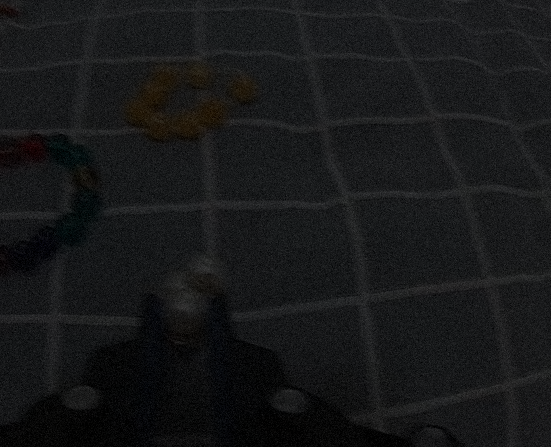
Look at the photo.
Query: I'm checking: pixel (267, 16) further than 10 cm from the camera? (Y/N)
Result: Y
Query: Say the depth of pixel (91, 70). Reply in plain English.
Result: It's roughly 17.4 cm from the lens.
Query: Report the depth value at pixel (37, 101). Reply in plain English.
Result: It's roughly 16.2 cm from the lens.
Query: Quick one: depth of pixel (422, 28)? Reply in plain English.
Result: About 22.5 cm from the camera.
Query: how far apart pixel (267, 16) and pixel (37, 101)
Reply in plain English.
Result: ~11.6 cm
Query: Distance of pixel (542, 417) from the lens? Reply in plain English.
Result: Estimated at 13.5 cm.
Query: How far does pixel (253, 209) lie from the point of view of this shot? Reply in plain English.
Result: It's about 15.5 cm away.
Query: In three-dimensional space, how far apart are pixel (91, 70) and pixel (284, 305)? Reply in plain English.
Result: About 12.4 cm.
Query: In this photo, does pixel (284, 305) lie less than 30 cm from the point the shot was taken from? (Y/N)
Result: Y
